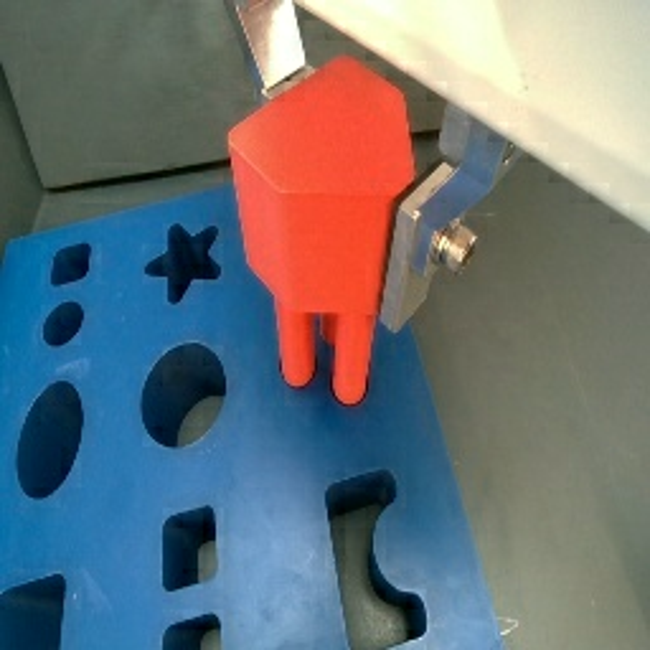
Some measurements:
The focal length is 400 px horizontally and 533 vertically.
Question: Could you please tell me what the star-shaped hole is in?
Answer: The blue board.

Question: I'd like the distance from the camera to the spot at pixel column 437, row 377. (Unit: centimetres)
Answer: That's 24.9 centimetres.

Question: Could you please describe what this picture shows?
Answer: A metal gripper holds a red block with round prongs over a blue board that has cut-outs of various shapes, including a star and ovals.

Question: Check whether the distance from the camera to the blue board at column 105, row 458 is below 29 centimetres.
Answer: Yes

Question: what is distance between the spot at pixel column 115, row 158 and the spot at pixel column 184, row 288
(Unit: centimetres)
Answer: Roughly 13.7 centimetres in a straight line.

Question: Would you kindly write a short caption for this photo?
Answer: A gripper holding a red pronged piece at a blue shape-sorting board.

